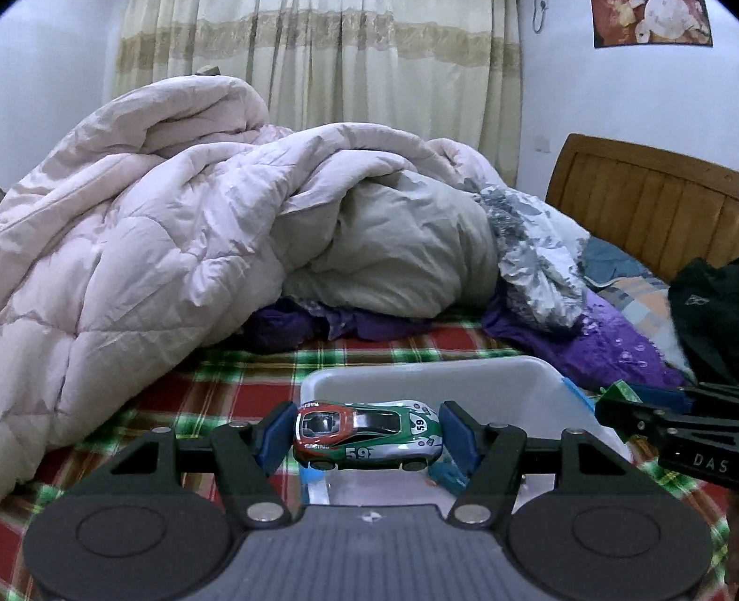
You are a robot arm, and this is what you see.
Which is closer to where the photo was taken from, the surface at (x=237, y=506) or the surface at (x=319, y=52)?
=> surface at (x=237, y=506)
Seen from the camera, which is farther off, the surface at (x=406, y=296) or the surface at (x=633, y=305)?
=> surface at (x=633, y=305)
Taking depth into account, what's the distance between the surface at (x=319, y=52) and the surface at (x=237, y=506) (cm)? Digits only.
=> 213.4
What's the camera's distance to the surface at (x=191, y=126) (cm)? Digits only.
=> 55.4
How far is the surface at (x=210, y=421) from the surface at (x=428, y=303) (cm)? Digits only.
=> 42.0
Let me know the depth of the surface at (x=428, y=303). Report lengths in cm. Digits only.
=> 63.9
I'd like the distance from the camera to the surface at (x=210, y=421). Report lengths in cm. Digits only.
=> 41.8
